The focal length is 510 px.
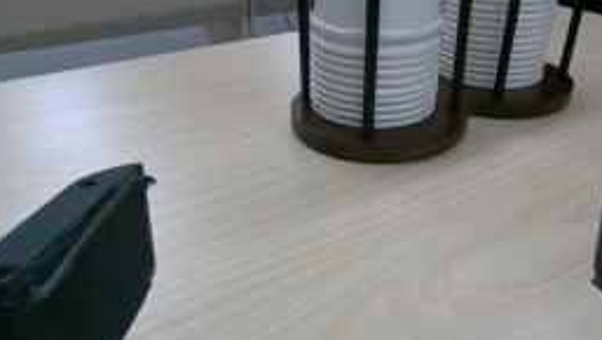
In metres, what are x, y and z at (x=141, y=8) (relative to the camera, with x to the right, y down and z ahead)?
(-0.456, -0.467, 1.469)

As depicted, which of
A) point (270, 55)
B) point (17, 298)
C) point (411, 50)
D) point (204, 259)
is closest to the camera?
point (17, 298)

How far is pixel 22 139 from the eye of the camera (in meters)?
0.307

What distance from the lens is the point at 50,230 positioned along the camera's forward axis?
71 mm

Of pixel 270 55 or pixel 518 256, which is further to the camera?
pixel 270 55

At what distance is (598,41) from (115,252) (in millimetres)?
490

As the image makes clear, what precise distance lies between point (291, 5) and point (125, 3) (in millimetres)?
513

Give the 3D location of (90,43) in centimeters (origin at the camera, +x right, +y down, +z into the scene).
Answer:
(-59.6, -36.1, 146.2)

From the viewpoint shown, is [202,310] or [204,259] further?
[204,259]

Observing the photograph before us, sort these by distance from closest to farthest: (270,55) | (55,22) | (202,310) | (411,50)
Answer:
(202,310) → (411,50) → (270,55) → (55,22)

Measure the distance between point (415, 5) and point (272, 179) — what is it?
114 millimetres

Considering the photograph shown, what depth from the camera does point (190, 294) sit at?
192mm

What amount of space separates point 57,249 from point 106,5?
1523mm

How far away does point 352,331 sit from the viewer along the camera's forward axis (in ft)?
0.572

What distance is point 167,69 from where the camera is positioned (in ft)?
1.349

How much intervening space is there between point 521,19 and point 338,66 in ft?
0.405

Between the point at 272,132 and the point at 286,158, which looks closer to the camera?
the point at 286,158

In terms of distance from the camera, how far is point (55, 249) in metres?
0.069

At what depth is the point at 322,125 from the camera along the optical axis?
0.929 ft

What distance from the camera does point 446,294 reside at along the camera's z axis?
0.615ft

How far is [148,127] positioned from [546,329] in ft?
0.799

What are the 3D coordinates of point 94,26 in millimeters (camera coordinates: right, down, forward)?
(-577, -404, 1444)

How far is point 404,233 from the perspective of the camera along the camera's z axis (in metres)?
0.219
